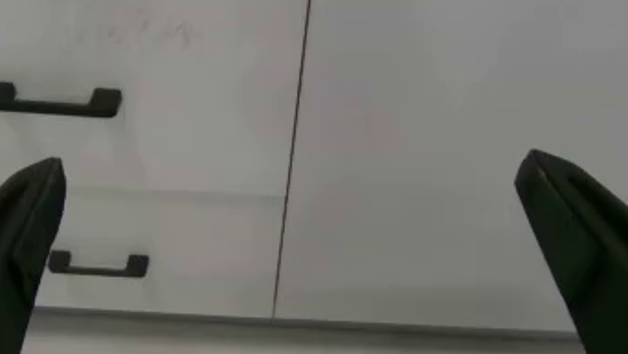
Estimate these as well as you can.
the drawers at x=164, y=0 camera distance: 40.0 cm
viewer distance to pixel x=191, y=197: 53.8 cm
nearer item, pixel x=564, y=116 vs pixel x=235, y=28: pixel x=235, y=28
